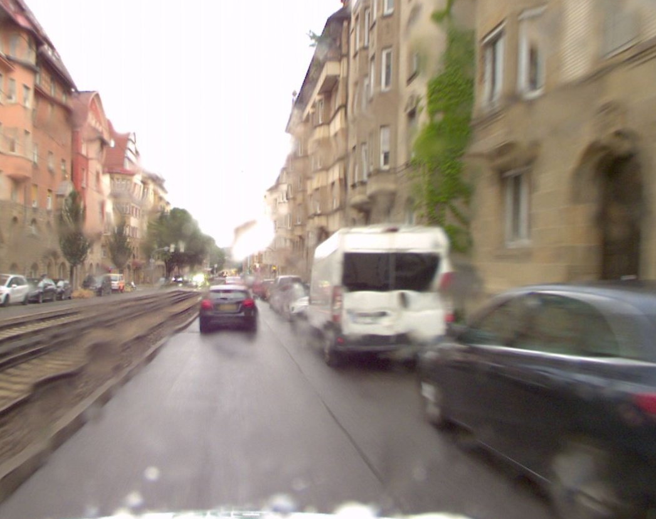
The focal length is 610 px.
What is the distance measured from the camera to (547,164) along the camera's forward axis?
1432 centimetres

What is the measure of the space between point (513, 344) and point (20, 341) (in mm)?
13216

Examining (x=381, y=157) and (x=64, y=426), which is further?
(x=381, y=157)

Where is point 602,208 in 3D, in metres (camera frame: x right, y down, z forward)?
(5.04, -0.94, 12.98)

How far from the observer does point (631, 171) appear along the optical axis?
13.6m

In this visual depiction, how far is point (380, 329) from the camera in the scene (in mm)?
10681

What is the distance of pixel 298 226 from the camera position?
60050 mm

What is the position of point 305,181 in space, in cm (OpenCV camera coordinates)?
(-281, -729, 5924)

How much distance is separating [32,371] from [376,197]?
19.1 metres

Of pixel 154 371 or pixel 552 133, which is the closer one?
pixel 154 371

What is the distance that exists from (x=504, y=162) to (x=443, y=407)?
1062cm

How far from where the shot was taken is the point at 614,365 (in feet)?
12.0

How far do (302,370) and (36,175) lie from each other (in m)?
43.2

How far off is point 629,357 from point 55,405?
5823mm

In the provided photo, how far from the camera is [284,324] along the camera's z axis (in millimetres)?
22816

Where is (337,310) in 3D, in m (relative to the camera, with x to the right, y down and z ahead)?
(0.06, 0.87, 10.66)

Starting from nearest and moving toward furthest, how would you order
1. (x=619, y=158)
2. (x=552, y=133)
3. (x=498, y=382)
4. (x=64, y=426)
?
1. (x=498, y=382)
2. (x=64, y=426)
3. (x=619, y=158)
4. (x=552, y=133)

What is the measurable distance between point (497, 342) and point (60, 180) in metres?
54.7

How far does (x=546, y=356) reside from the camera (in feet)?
14.2

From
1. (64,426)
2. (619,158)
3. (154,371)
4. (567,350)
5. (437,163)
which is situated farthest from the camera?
(437,163)

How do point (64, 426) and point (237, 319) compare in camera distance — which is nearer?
point (64, 426)

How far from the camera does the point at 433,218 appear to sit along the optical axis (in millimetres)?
22318

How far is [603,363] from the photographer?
378cm
